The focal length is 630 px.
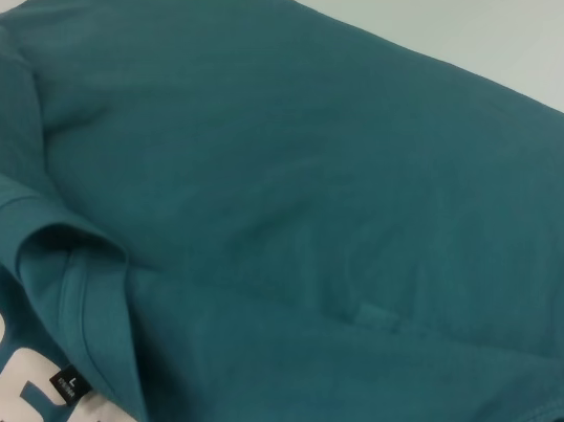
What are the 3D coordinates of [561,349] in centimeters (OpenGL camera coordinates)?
(14.2, -7.0, -32.4)

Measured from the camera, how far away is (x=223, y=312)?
334mm

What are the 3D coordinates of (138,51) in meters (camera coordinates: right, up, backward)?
(-0.108, 0.120, -0.483)

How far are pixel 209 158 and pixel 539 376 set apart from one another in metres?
0.230

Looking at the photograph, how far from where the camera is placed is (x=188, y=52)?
0.484 meters

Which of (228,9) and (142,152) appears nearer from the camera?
(142,152)

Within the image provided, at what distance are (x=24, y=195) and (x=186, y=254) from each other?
92 mm

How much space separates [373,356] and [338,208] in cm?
10.0

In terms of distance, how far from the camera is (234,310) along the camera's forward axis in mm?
335

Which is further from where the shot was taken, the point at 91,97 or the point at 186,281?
the point at 91,97

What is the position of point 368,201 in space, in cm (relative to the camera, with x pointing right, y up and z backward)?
(5.3, 0.6, -38.7)

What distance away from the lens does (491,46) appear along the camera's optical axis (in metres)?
0.490

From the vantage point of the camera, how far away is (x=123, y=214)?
0.378m

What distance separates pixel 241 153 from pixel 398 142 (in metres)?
0.104

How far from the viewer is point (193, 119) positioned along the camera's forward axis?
0.434 meters

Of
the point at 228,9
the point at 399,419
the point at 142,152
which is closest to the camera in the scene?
the point at 399,419

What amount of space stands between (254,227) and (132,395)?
4.67 inches

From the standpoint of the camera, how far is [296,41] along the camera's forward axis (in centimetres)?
49.4

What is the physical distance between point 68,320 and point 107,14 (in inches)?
11.39

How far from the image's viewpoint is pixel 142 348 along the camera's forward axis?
318 mm

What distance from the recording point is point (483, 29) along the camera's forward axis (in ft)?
1.657

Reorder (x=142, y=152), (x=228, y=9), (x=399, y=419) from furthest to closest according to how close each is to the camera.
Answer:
(x=228, y=9), (x=142, y=152), (x=399, y=419)
